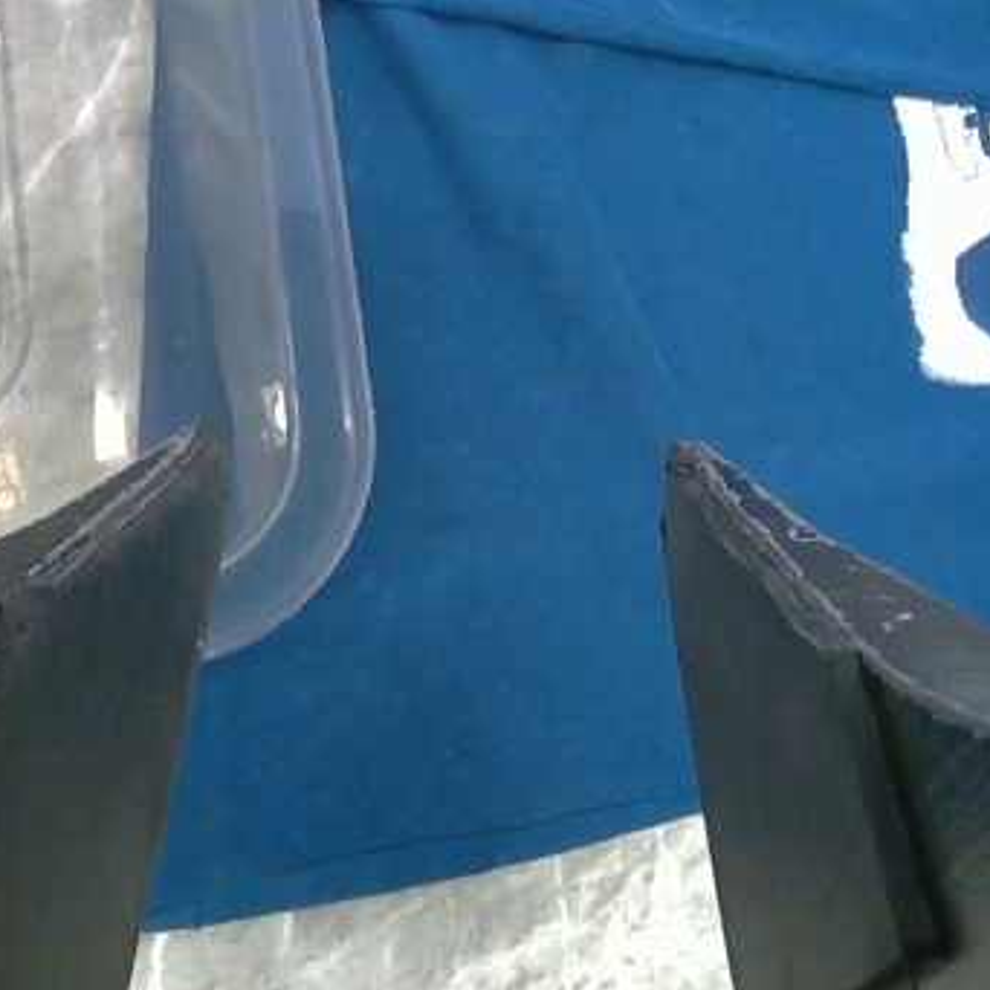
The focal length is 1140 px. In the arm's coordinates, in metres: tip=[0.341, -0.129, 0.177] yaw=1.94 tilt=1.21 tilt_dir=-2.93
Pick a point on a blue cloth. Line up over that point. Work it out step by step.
Blue cloth: pixel (655, 175)
Spot straight below the gripper: (317, 526)
Gap right in the image ≈ 0.122 m
Gap up in the image ≈ 0.126 m
Image right, in the arm's axes = (cos(yaw), sin(yaw)) = (cos(1.94), sin(1.94)) = (-0.361, 0.933)
Image up, in the arm's axes = (-sin(yaw), cos(yaw)) = (-0.933, -0.361)
Move = gap right * image right + gap up * image up = 0.122 * (-0.361, 0.933) + 0.126 * (-0.933, -0.361) = (-0.162, 0.068) m
Goal = tip + move = (0.341, -0.129) + (-0.162, 0.068) = (0.179, -0.061) m
Distance to move = sqrt((-0.162)^2 + 0.068^2) = 0.176 m
Lined up already (within 0.02 m)? 0.176 >= 0.02, so no
